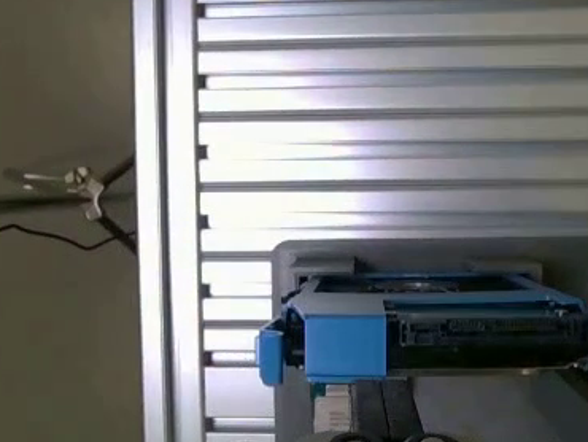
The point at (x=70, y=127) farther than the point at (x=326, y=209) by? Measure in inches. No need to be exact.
~37in
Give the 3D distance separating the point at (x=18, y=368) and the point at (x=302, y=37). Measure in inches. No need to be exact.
~47in
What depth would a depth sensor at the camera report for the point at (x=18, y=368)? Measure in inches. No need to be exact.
~52in
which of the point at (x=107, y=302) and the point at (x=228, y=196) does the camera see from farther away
the point at (x=107, y=302)
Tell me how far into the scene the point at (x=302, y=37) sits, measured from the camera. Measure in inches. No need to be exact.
~14in
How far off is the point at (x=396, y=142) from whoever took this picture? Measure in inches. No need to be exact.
~14in
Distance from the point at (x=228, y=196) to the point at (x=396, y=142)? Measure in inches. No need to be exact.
~4in
